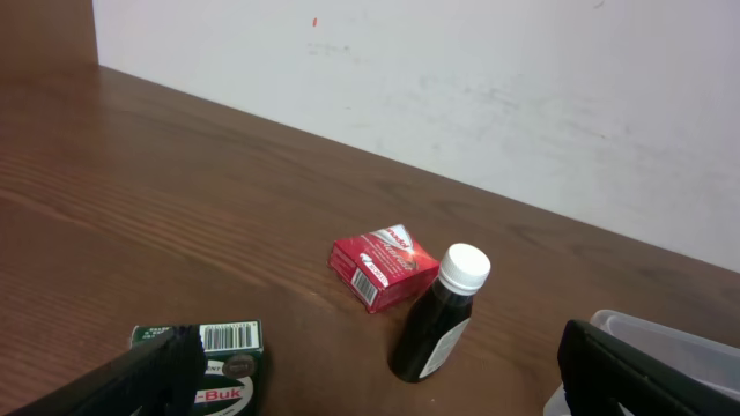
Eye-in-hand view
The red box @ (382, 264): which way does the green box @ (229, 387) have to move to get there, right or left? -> Right.
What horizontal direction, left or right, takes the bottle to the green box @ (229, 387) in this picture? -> Left.
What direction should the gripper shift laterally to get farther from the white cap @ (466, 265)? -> Left.
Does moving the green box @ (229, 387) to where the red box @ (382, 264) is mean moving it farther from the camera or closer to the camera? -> Farther.
